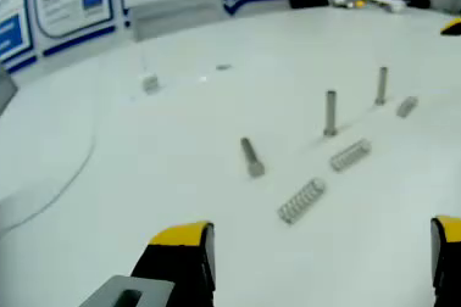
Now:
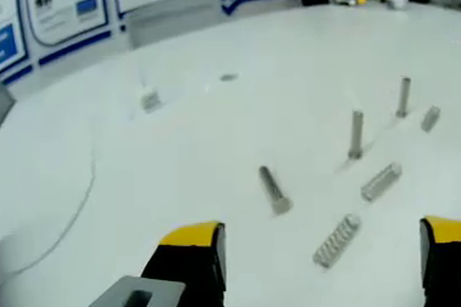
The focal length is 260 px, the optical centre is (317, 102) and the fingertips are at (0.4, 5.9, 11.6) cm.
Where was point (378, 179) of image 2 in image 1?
[347, 153]
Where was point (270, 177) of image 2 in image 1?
[250, 147]
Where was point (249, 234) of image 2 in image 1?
[227, 198]
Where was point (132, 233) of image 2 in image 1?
[125, 198]
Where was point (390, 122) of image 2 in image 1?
[369, 108]
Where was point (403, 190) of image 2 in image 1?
[372, 165]
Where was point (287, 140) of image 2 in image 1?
[269, 118]
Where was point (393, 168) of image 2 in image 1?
[362, 144]
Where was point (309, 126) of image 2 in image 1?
[291, 107]
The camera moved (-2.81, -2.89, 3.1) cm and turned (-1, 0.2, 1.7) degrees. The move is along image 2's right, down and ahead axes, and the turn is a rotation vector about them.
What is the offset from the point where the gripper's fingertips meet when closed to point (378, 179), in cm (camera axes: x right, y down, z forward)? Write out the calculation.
Match in image 1: (347, 153)
Lens distortion: too large to triangulate
Depth ≈ 24.9 cm
Right of the camera ≈ 6.2 cm
Down from the camera ≈ 7.9 cm
Offset = (right, down, depth) - fingertips = (6.2, 7.9, 24.9) - (0.4, 5.9, 11.6) = (5.8, 2.0, 13.3) cm
Between the fingers? no
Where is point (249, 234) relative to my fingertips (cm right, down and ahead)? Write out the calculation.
Match in image 1: (227, 198)
Lens distortion: too large to triangulate
Depth ≈ 20.1 cm
Right of the camera ≈ -6.0 cm
Down from the camera ≈ 11.6 cm
Offset = (right, down, depth) - fingertips = (-6.0, 11.6, 20.1) - (0.4, 5.9, 11.6) = (-6.4, 5.7, 8.5) cm
Between the fingers? no
